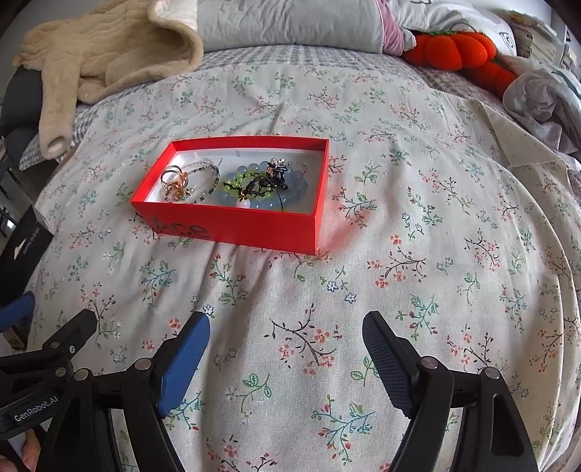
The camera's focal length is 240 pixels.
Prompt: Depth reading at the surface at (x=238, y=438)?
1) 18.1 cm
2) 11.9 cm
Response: 2)

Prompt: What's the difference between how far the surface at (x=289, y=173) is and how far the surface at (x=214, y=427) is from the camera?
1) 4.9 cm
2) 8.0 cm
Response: 2)

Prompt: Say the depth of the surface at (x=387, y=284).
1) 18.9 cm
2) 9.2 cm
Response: 1)

